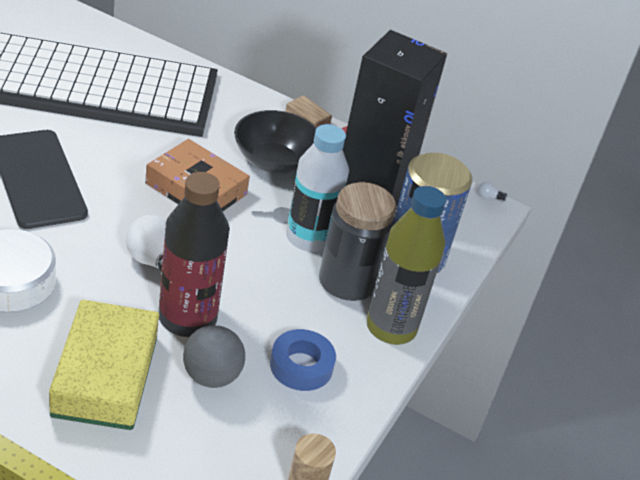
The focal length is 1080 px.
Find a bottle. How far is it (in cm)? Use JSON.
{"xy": [317, 189], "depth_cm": 108.6}
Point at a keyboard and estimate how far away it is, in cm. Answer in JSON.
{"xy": [105, 85], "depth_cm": 127.6}
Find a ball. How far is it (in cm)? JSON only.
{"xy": [214, 356], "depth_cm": 94.9}
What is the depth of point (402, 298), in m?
1.02
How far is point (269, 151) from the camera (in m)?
1.25
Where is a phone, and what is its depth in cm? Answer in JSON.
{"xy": [39, 180], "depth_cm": 114.6}
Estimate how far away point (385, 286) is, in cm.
102.3
